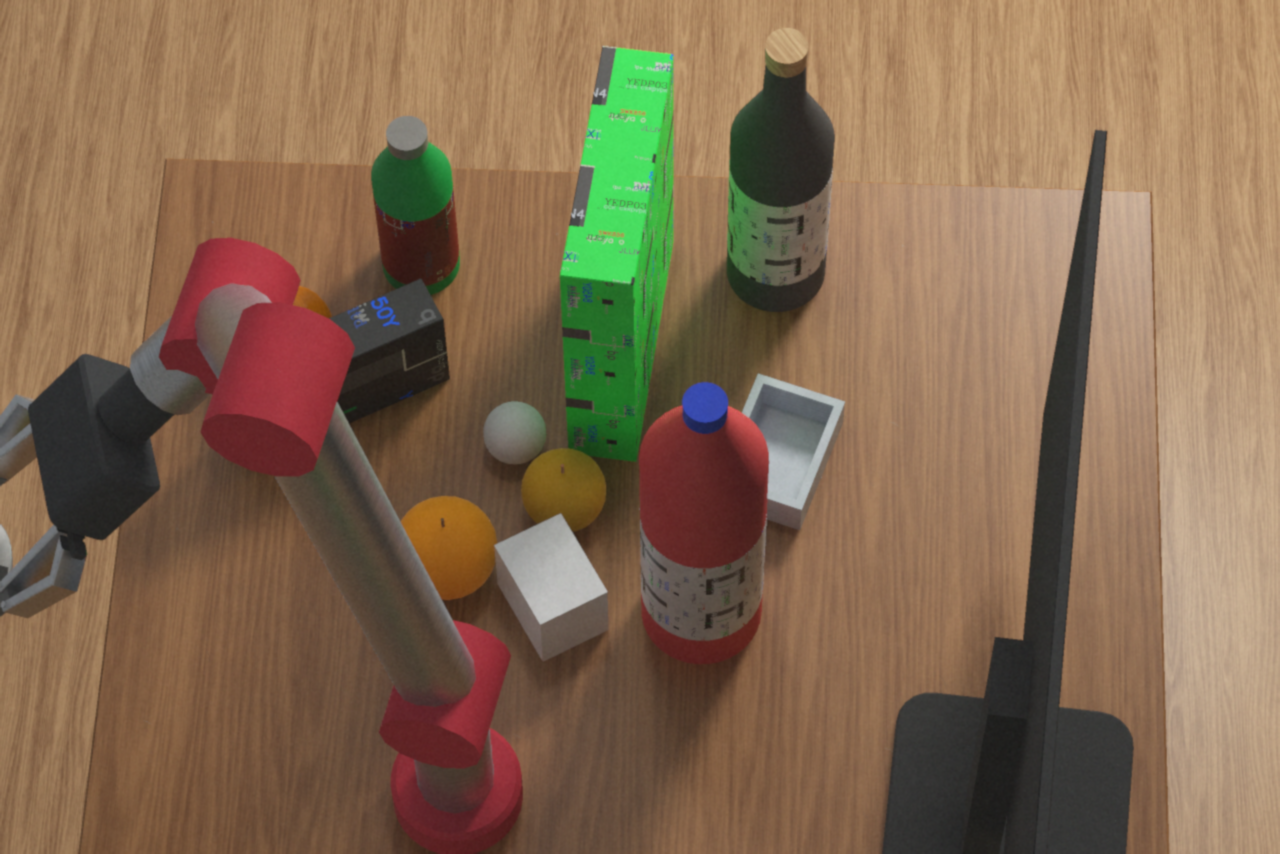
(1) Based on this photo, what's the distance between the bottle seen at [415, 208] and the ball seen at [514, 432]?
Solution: 0.18 meters
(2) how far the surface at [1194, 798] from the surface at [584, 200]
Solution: 1.10 meters
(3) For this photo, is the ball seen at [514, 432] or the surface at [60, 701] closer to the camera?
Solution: The ball seen at [514, 432]
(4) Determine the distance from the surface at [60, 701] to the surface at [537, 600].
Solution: 0.93 meters
